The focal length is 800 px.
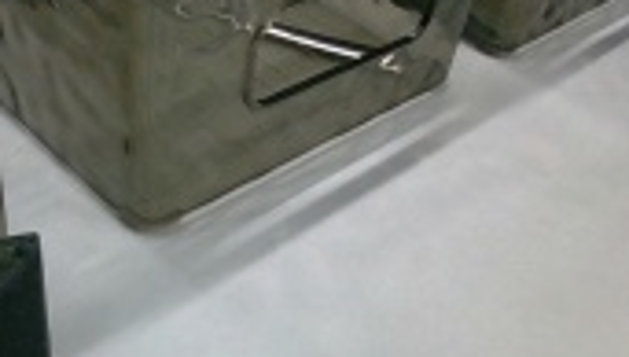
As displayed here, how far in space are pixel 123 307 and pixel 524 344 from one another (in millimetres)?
109

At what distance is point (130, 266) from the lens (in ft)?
0.712

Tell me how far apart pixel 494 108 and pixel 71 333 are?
183mm

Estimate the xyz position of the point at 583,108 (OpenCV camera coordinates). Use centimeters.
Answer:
(10.5, -2.7, 31.9)

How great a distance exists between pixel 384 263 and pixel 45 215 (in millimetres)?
99

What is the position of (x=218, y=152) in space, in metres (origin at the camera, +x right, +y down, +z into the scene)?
(-0.027, -0.007, 0.228)

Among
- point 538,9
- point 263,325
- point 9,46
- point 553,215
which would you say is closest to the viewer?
point 263,325

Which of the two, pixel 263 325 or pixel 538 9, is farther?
pixel 538 9

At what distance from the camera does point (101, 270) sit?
21.4 centimetres

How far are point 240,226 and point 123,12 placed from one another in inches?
3.03

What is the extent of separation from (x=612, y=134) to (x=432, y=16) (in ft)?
0.292

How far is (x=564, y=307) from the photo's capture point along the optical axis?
232mm

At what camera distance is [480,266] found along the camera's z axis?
23.9cm

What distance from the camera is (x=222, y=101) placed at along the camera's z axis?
21.7cm

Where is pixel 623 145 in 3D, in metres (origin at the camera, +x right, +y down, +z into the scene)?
(0.115, -0.012, 0.303)

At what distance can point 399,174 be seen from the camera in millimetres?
268

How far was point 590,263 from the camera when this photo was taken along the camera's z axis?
0.249m

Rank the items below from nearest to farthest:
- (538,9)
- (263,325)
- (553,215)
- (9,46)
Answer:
(263,325), (9,46), (553,215), (538,9)

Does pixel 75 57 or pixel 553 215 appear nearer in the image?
pixel 75 57

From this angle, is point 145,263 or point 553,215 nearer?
point 145,263

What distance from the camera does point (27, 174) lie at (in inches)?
9.41

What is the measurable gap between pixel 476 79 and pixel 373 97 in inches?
2.60

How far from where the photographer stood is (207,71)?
0.672 feet
